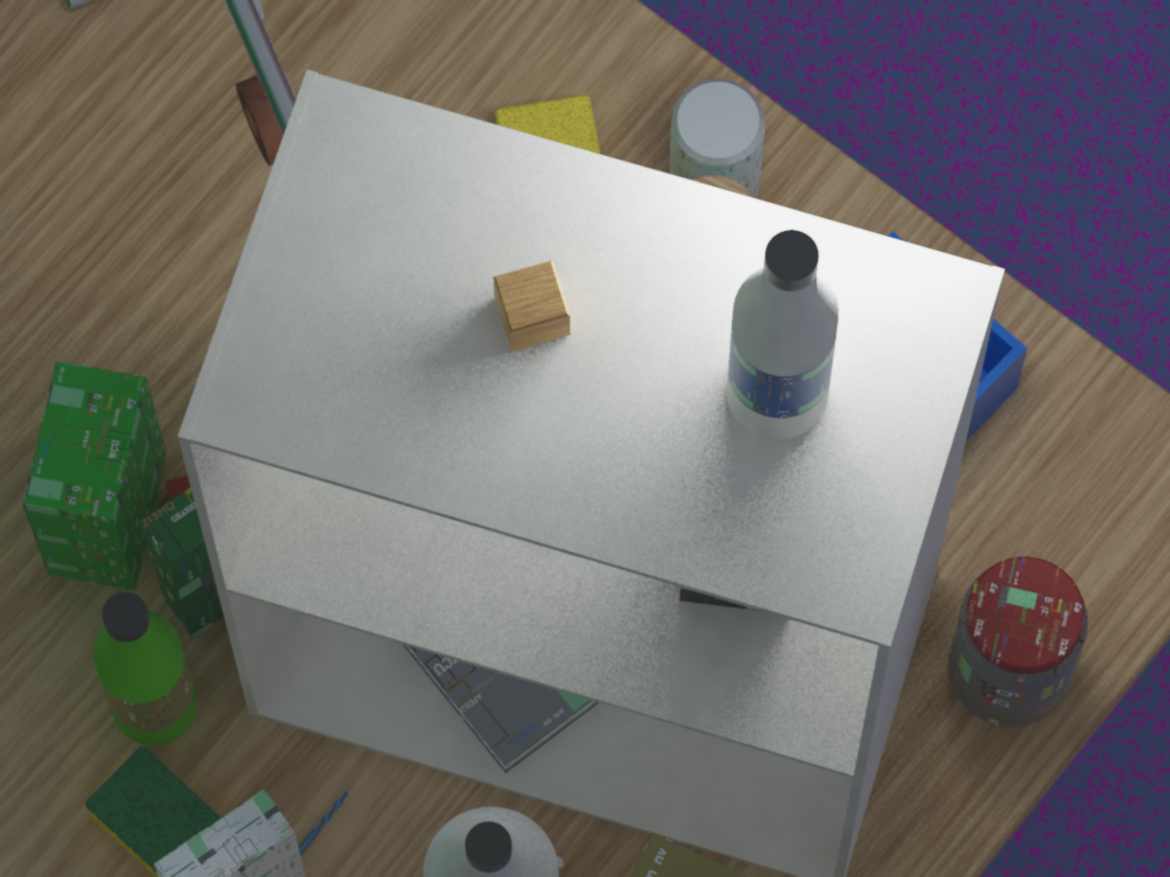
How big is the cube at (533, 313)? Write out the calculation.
Physical size: about 4.6 cm
Opposite edges: (521, 269), (542, 342)
Size in the image = sqrt((542 - 521)^2 + (342 - 269)^2) = 76 px
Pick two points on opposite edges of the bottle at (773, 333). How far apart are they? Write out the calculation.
Physical size: about 5.8 cm
Opposite edges: (731, 330), (835, 338)
Size in the image = sqrt((835 - 731)^2 + (338 - 330)^2) = 104 px
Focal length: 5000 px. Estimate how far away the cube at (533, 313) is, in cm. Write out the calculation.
Distance from the camera = focal length * physical size / size in the image = 5000 * 4.6 / 76 = 302.6 cm
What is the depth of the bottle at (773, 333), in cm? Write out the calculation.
Distance from the camera = focal length * physical size / size in the image = 5000 * 5.8 / 104 = 278.8 cm
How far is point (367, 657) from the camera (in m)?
3.531
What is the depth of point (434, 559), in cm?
322.9
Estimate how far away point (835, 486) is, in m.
2.919
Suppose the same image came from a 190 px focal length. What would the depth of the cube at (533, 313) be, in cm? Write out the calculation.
Distance from the camera = focal length * physical size / size in the image = 190 * 4.6 / 76 = 11.5 cm
